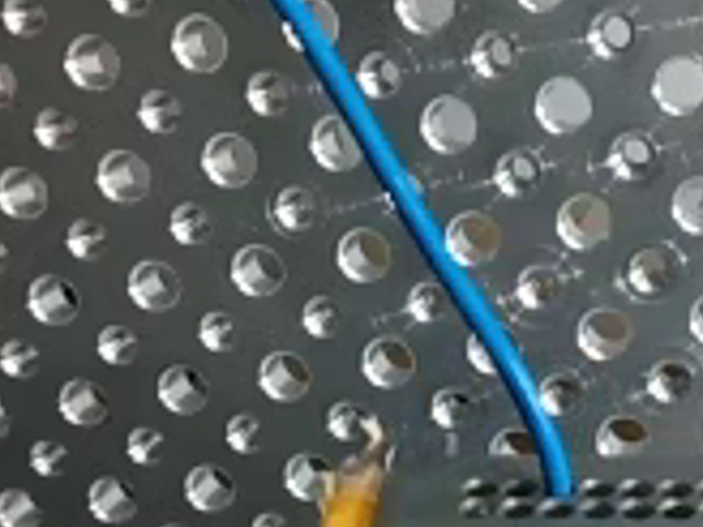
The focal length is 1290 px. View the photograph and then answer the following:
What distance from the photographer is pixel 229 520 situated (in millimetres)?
252

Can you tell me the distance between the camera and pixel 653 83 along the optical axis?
209 mm

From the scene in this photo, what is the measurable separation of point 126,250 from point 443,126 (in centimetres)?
6.4

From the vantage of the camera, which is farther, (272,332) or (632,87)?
(272,332)

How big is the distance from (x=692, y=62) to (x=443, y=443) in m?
0.082

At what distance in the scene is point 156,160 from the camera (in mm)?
239

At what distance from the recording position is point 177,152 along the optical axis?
0.779ft

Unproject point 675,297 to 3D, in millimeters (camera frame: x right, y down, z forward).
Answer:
(55, 6, 216)

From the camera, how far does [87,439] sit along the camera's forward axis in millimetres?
257

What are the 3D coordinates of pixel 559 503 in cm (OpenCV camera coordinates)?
(1.9, 2.2, 11.6)

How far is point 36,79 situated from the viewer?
242 mm

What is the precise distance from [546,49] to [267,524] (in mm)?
106

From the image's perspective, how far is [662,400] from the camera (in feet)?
0.725

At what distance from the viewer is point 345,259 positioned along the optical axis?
23.3 cm

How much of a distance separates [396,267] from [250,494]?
0.179ft

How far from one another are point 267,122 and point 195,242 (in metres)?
0.027

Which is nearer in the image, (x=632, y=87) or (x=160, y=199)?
(x=632, y=87)

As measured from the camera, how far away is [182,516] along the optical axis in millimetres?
255

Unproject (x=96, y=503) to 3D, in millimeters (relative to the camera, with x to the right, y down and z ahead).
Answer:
(-49, 47, 260)

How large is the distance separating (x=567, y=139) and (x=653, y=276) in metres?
0.028
